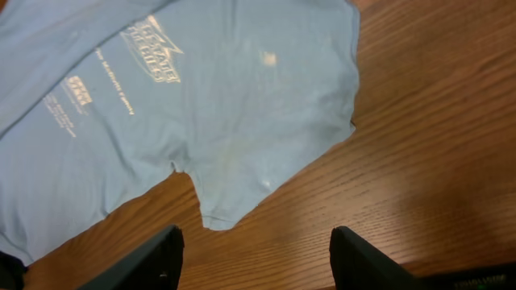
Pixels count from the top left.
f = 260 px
Operator: distance left right from fingers to the blue fabric at x=210, y=95? Answer in inches. Reply in plain English.
Robot: The TCP must translate sideways to align with the blue fabric at x=210, y=95, by 2.2 inches to the left.
Operator: Still short of the blue fabric at x=210, y=95 after the jaws advance 20 inches straight ahead?
Robot: No
